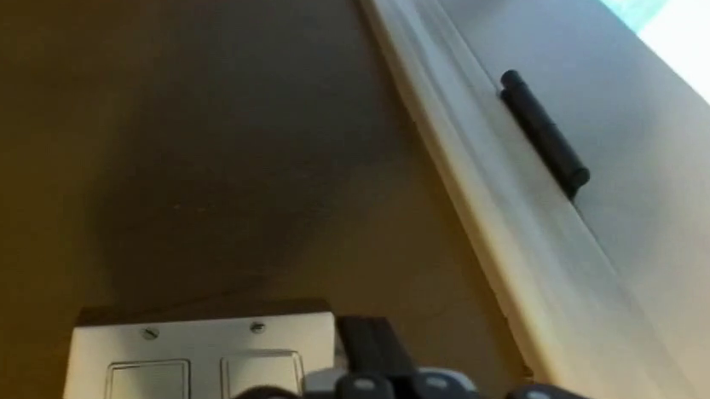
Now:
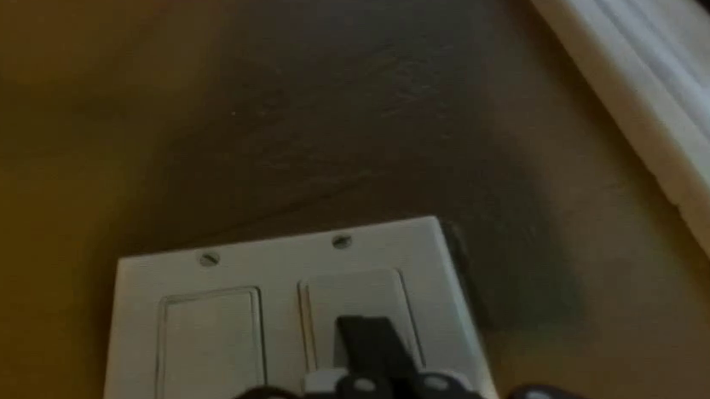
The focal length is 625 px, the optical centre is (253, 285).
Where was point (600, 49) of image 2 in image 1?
[465, 187]
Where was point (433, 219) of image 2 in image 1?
[330, 314]
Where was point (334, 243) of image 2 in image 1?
[251, 328]
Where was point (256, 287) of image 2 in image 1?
[187, 360]
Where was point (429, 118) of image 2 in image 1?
[333, 228]
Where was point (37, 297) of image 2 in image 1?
[1, 356]
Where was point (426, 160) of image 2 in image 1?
[328, 264]
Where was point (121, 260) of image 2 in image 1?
[76, 329]
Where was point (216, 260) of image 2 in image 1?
[156, 335]
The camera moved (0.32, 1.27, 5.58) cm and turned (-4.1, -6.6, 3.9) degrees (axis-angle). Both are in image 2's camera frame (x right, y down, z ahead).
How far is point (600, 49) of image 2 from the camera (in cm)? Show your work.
In image 1: (465, 187)
Lens distortion: small
Without the rotation = (465, 187) rotated by (4.1, 6.6, -3.9) degrees = (544, 117)
Disparity in y = 117 - 49 = 68 px
Pixels from centre = 117 - 285 = -168 px
Depth = (focal length · move down - pixels from centre · move ahead) / disparity = (625 · 1.27 - (-168) · 5.58) / 68 = (793.75 - (-937.44)) / 68 = 1731.19 / 68 = 25.5 cm
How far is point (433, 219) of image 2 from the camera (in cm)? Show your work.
In image 1: (330, 314)
Lens distortion: small
Without the rotation = (330, 314) rotated by (4.1, 6.6, -3.9) degrees = (405, 261)
Disparity in y = 261 - 219 = 42 px
Pixels from centre = 261 - 285 = -24 px
Depth = (focal length · move down - pixels from centre · move ahead) / disparity = (625 · 1.27 - (-24) · 5.58) / 42 = (793.75 - (-133.92)) / 42 = 927.67 / 42 = 22.1 cm
